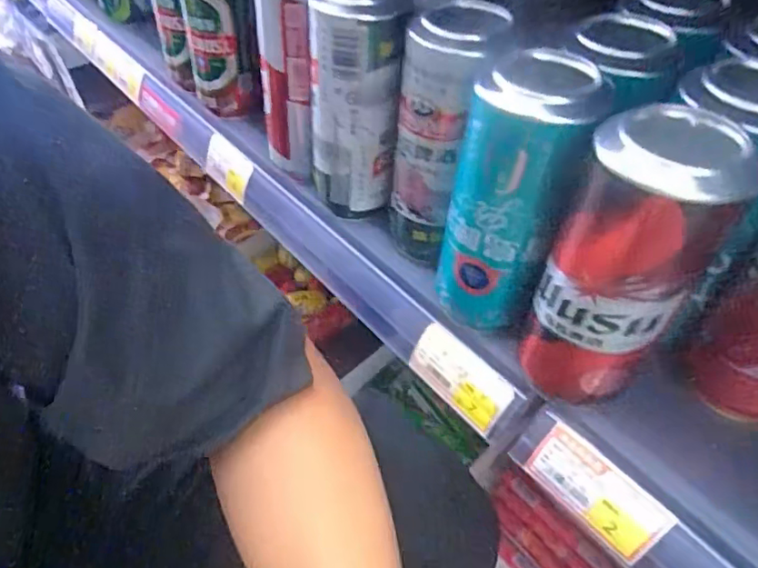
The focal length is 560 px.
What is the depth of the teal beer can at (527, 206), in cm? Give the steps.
Opposite edges: (563, 50), (449, 315)
Actual span ≈ 16.2 cm
Span in the image = √((563 - 449)² + (315 - 50)²) = 288 px
Distance = focal length × actual span / span in the image = 560 × 16.2 / 288 = 31.5 cm
